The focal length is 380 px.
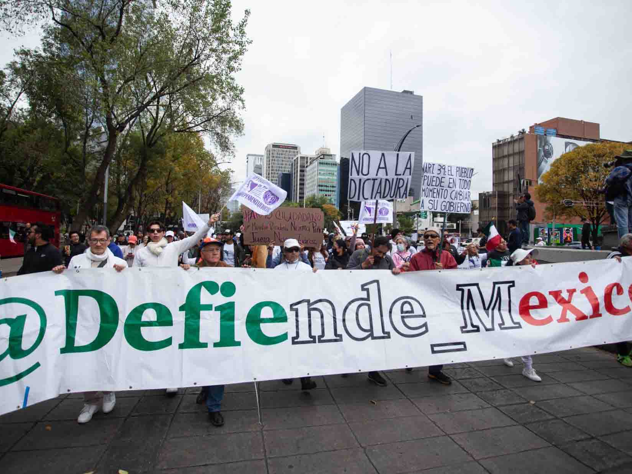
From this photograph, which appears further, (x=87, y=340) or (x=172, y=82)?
(x=172, y=82)

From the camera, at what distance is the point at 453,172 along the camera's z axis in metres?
8.85

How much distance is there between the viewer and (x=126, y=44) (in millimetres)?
15991

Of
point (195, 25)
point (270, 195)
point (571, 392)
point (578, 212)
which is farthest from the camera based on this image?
point (578, 212)

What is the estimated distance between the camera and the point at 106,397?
3572 millimetres

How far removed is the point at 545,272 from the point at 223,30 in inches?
699

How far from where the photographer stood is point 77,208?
137 ft

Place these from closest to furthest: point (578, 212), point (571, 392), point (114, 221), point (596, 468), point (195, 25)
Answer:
point (596, 468), point (571, 392), point (195, 25), point (114, 221), point (578, 212)

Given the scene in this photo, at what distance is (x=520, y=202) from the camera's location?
9.78 meters

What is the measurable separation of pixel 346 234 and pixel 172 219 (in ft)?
134

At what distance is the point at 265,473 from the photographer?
8.96 ft

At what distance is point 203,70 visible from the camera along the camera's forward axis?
18.2 meters

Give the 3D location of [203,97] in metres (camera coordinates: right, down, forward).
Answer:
(-5.43, -6.70, 18.21)

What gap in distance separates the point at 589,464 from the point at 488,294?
1858mm

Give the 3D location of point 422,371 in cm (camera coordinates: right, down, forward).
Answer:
(137, 173, 494)

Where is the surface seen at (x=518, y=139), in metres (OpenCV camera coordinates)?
(41.19, -19.79, 78.56)

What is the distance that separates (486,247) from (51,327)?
20.8ft

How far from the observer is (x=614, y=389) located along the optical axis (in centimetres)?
433

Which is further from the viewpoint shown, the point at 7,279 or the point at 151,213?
the point at 151,213

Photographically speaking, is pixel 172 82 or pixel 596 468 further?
pixel 172 82

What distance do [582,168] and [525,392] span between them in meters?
39.7

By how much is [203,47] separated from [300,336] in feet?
58.3

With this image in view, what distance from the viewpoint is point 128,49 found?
16.2m
